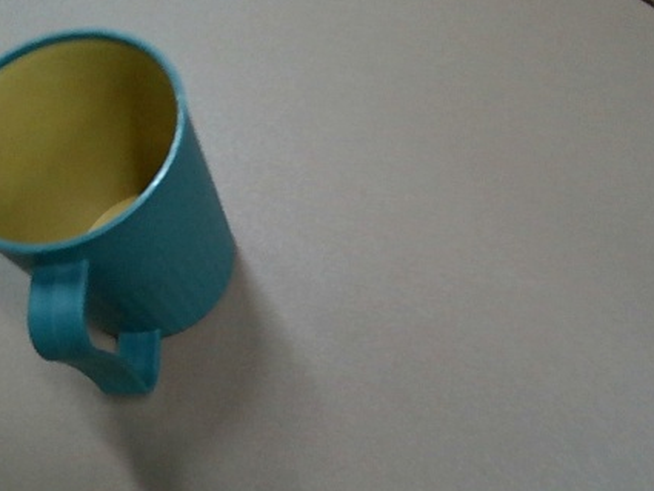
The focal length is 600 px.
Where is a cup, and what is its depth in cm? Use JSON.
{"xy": [71, 167], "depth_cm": 24.4}
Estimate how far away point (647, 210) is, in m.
0.26
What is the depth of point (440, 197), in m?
0.27
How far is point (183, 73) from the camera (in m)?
0.31
